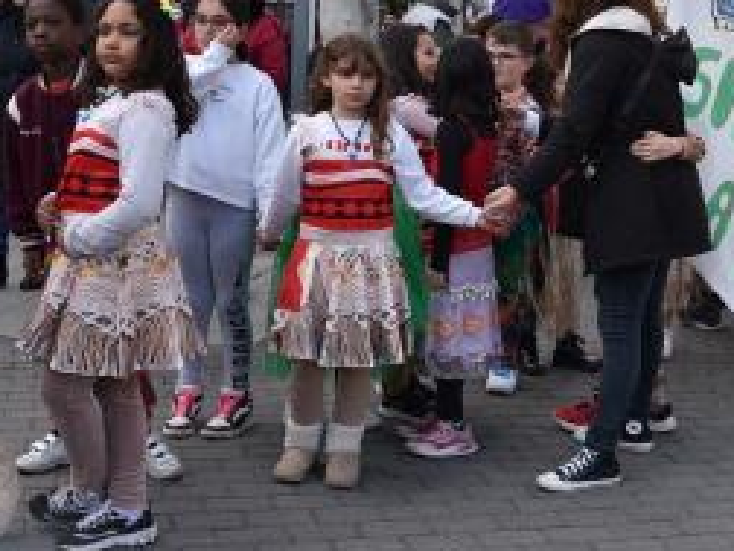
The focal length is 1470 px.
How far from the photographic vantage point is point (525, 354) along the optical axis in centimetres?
726

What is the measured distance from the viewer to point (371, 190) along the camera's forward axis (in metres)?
5.18

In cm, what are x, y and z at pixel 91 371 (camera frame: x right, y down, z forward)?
(-81, 28, 442)

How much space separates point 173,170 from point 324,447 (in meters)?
1.20

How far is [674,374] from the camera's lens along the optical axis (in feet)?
24.6

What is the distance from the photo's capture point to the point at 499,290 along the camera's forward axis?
256 inches

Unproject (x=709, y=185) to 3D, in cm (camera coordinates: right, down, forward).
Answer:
(162, -42, 685)

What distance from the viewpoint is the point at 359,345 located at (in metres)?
5.10

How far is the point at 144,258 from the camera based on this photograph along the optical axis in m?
4.56

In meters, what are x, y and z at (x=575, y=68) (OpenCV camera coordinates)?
(0.76, -0.75, 5.29)

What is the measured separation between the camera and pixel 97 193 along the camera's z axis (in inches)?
176

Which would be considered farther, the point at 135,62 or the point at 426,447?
the point at 426,447

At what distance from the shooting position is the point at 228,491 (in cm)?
526

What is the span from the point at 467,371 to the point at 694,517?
1.06 metres

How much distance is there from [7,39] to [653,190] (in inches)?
168

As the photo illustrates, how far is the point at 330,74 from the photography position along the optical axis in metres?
5.25

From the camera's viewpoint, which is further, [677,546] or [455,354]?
[455,354]

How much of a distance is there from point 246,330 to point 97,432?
4.85 ft

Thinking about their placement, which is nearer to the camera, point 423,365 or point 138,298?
point 138,298

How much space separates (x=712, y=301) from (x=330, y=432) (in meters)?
4.19

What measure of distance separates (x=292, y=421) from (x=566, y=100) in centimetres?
154
